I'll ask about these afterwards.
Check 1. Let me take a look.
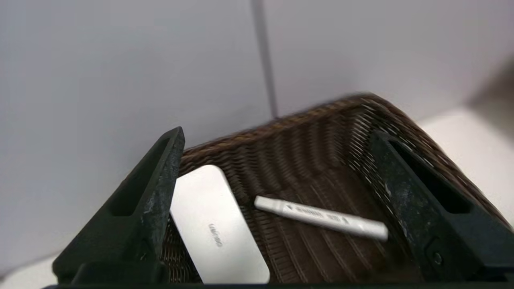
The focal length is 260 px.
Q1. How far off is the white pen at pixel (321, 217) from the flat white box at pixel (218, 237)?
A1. approximately 11 cm

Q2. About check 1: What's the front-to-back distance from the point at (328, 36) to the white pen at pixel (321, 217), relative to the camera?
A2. approximately 6 cm

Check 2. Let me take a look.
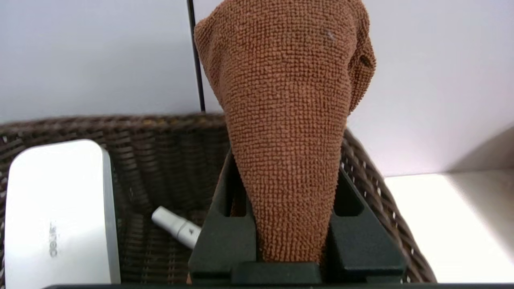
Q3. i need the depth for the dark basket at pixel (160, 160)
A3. approximately 22 cm

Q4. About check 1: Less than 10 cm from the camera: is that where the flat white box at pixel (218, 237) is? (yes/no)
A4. no

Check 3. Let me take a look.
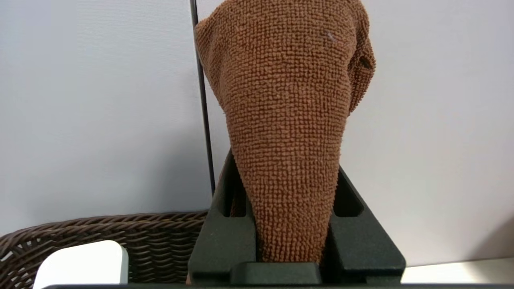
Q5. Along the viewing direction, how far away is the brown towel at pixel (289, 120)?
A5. approximately 6 cm

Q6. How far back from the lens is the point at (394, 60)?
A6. approximately 19 cm

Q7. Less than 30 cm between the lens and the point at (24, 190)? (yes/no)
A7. yes

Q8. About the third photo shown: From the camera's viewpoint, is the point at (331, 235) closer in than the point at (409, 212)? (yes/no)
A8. yes

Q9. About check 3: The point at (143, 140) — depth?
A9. approximately 20 cm

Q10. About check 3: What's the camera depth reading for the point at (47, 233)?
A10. approximately 21 cm

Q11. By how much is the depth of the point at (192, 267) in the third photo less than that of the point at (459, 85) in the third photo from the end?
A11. 27 cm

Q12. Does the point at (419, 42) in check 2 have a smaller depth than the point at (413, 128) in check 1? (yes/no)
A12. yes

